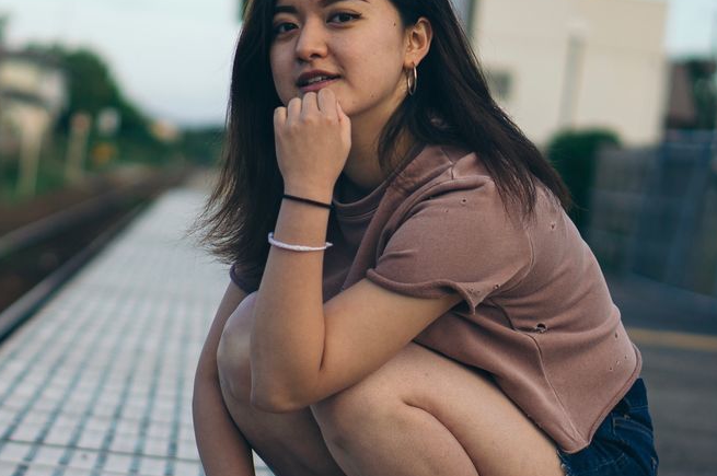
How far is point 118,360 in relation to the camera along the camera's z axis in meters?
7.84

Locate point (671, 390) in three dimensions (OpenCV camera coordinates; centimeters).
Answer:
(202, 99, 887)

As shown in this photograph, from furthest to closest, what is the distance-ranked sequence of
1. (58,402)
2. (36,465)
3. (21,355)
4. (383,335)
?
(21,355) > (58,402) > (36,465) > (383,335)

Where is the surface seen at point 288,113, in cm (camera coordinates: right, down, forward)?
(-14, -25, 272)

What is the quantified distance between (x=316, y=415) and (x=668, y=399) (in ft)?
19.3

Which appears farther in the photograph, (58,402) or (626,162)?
(626,162)

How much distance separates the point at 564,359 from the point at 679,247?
16536mm

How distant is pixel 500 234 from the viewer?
106 inches

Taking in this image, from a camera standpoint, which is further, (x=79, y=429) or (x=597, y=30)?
(x=597, y=30)

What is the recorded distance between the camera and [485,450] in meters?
2.81

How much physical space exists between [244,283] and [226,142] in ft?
1.15

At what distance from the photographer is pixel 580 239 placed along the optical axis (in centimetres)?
303

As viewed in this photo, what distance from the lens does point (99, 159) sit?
230 feet

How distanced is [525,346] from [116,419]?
3374mm

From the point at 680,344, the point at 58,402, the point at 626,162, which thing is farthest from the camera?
the point at 626,162

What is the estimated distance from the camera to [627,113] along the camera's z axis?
5838cm

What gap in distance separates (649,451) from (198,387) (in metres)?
1.05

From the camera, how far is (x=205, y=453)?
3122 mm

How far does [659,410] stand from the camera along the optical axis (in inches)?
309

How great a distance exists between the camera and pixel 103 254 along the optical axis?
1715 cm

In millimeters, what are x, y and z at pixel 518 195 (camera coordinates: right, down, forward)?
(323, -87, 2759)

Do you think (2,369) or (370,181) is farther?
(2,369)

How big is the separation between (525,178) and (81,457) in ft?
8.96
